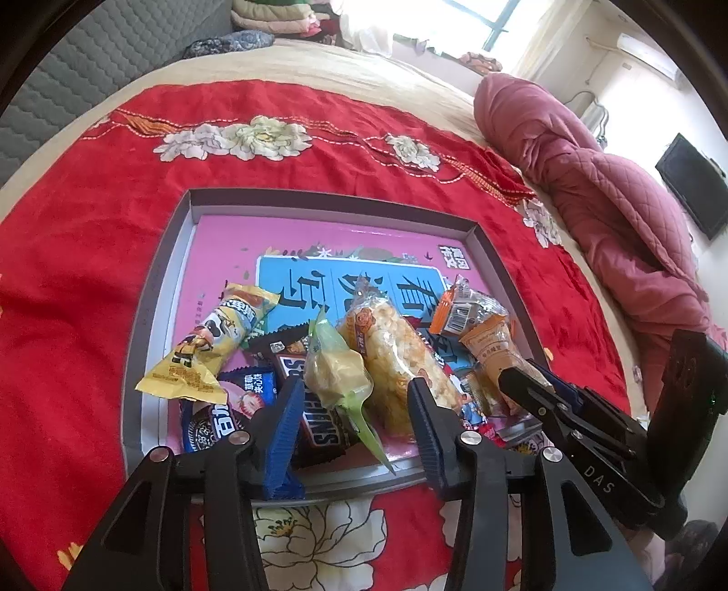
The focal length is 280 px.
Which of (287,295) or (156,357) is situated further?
(287,295)

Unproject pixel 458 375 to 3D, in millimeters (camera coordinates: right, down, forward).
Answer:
(69, 44, 181)

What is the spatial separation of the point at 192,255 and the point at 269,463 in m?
0.180

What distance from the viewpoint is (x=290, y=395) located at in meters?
0.104

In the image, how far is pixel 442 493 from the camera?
0.208 ft

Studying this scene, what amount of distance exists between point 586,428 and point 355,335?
0.461 feet

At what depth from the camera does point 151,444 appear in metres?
0.112

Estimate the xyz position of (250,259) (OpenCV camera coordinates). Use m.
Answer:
(-0.084, -0.040, 0.205)

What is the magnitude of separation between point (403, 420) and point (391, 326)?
0.052 meters

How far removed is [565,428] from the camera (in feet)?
0.360

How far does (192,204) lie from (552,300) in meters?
0.422

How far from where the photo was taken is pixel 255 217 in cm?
22.8

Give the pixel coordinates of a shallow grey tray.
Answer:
[159,318]

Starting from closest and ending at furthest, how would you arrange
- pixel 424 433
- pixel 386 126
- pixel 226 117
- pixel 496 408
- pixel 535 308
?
1. pixel 424 433
2. pixel 496 408
3. pixel 535 308
4. pixel 226 117
5. pixel 386 126

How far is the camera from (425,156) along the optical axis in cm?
38.8

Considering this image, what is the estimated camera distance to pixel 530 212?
0.413 metres

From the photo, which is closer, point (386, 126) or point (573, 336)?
point (573, 336)

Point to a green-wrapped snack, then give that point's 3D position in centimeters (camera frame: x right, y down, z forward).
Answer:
(337, 373), at (-1.0, 2.9, 13.1)

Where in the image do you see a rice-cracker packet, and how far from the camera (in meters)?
(396, 359), 0.142 meters

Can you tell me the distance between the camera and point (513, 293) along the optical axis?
24.4 cm

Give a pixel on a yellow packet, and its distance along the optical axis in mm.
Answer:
(219, 336), 122 mm
